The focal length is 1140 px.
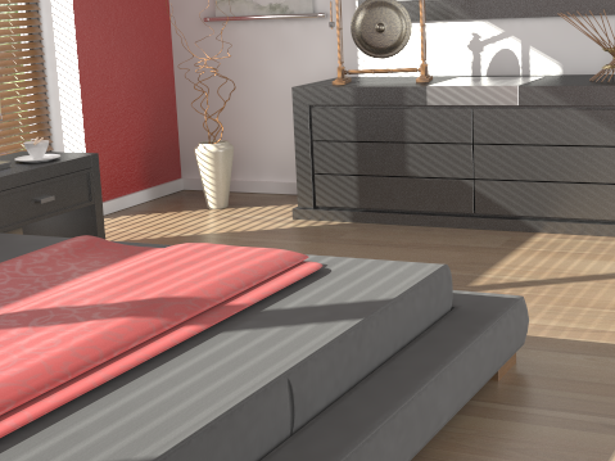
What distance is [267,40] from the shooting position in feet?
18.9

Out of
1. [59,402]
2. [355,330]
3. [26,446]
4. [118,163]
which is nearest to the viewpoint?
[26,446]

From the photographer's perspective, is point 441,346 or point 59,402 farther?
point 441,346

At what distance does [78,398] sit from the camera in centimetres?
214

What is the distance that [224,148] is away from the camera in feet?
18.0

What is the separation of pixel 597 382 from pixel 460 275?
1171 mm

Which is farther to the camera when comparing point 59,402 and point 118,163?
point 118,163

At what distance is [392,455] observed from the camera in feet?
7.56

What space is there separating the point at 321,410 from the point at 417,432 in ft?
0.72

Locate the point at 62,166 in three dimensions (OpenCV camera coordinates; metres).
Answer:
(-0.96, -0.25, 4.44)

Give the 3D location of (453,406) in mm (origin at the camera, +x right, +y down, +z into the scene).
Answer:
(337, 405, 2634)

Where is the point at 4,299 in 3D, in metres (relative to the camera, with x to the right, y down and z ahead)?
(-0.74, 0.17, 2.77)

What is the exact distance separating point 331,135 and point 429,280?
2260 millimetres

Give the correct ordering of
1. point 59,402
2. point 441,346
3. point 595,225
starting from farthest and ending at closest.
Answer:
point 595,225 > point 441,346 > point 59,402

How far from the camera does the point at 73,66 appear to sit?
5353mm

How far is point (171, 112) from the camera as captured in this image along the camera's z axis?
6.05 meters

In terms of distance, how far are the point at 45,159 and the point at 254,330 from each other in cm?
219

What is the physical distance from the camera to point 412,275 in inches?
115

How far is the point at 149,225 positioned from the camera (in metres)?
5.27

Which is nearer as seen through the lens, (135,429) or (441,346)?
(135,429)

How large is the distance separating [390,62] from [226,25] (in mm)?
933

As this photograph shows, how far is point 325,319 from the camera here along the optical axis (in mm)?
2574

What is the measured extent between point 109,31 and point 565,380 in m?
3.32
